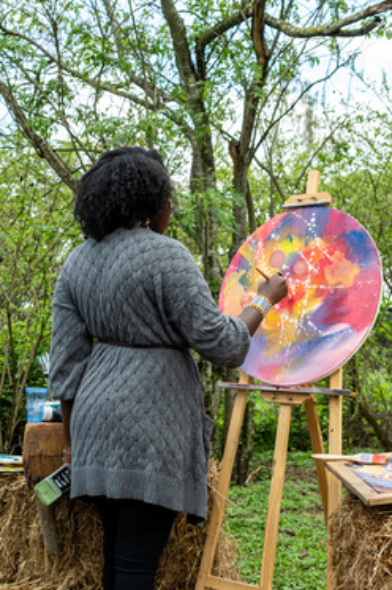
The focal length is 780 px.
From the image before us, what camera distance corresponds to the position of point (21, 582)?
8.38ft

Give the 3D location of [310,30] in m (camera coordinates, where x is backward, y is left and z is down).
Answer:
(-4.01, -0.59, -1.35)

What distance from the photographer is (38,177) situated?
4.79 metres

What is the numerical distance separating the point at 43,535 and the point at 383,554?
1176 millimetres

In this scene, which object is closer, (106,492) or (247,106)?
(106,492)

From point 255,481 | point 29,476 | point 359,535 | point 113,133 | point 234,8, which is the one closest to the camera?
point 359,535

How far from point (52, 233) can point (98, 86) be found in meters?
0.94

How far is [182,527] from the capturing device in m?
2.50

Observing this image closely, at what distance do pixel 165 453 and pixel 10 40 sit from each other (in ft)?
8.79

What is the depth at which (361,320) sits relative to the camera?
2438 mm

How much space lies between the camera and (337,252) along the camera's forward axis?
257 centimetres

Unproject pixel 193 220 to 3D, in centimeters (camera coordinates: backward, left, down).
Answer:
(-373, 1, -35)

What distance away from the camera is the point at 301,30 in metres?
4.05

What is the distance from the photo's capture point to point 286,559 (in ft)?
12.0

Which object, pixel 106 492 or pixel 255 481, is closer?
pixel 106 492

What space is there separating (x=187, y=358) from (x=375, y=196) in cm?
377

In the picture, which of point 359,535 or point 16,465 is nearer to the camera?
point 359,535

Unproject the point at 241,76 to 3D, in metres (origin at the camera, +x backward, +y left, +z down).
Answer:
(-4.39, -0.25, -1.22)

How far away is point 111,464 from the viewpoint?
204cm

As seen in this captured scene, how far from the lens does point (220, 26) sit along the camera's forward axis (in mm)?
4274

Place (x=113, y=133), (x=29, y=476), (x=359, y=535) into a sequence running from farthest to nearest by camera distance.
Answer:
(x=113, y=133)
(x=29, y=476)
(x=359, y=535)

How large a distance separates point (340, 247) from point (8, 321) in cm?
291

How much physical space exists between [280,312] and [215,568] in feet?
2.88
